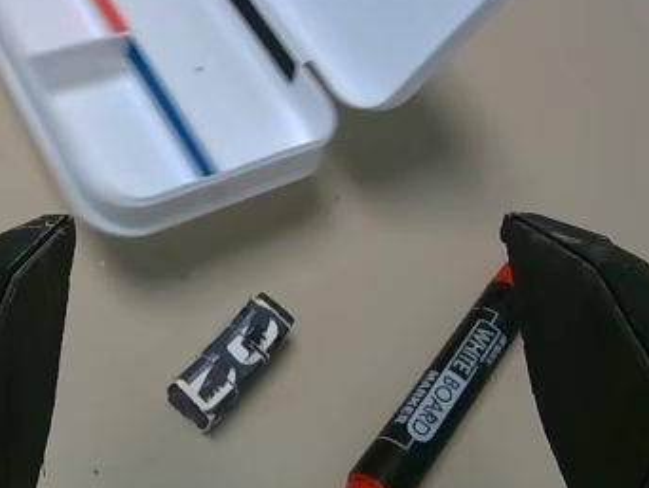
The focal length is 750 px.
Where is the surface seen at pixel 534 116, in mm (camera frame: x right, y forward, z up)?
(87, 324, 54)

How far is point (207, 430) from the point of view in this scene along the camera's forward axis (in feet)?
0.712

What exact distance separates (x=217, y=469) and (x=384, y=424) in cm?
5.6

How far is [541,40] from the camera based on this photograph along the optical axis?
0.348m

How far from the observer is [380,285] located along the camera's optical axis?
26.3 cm

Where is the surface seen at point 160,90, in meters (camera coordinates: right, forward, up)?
(-0.057, 0.255, 0.054)

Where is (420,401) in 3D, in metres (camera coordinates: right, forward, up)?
(0.029, 0.238, -0.048)

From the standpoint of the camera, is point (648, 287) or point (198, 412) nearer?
point (648, 287)

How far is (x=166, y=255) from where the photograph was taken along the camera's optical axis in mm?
244

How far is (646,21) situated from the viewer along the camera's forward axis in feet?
1.249

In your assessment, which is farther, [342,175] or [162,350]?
[342,175]

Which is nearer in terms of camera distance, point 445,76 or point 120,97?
point 120,97

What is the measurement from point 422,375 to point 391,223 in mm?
56

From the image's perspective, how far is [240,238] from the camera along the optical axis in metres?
0.256

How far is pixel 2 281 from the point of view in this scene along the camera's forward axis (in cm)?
9.0

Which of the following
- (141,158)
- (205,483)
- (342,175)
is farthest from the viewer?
(342,175)

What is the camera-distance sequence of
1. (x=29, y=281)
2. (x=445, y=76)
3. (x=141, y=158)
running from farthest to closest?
1. (x=445, y=76)
2. (x=141, y=158)
3. (x=29, y=281)

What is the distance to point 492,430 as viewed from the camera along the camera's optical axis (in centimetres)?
25.3

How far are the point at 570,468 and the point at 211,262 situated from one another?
16.1 cm

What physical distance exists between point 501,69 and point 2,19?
0.679 feet

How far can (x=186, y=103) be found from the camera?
0.841ft

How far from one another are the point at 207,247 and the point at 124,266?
2.9 centimetres

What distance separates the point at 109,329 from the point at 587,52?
254 millimetres
